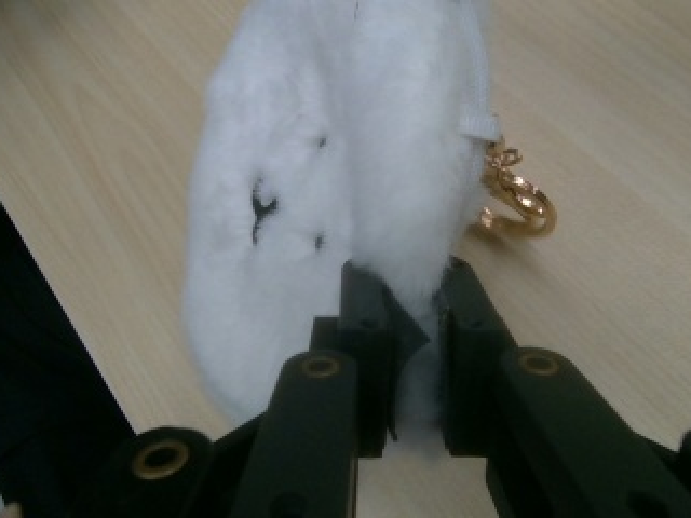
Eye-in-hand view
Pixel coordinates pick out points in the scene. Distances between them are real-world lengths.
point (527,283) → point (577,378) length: 86 millimetres
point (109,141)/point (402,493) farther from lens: point (109,141)
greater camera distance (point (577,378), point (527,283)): point (527,283)
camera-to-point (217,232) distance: 154 millimetres
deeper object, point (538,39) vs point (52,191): point (52,191)
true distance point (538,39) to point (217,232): 127 millimetres
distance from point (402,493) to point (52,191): 206 millimetres
